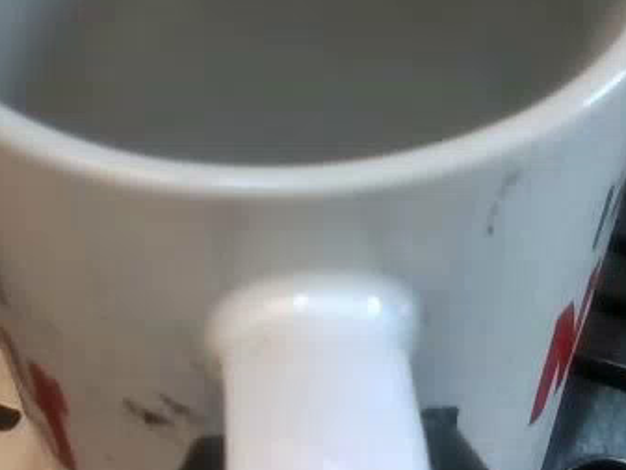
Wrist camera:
Prompt: does the camera sit more than 300mm from the spot at (52, 318)
(yes/no)
Response: no

Prompt: Let me know the depth of the spot at (404, 446).
Response: 94mm

Prompt: Need the farther of the spot at (301, 17) and the spot at (400, 294) from the camera.
Response: the spot at (301, 17)

Prompt: Which one is closer to the lens, the spot at (56, 255) or the spot at (428, 91), in this image?
Response: the spot at (56, 255)

Prompt: Along the viewing direction, how far away is the spot at (36, 6)?
Response: 157mm

Prompt: Judging from the image, how far is the spot at (36, 6) from the spot at (404, 446)?
Response: 92mm

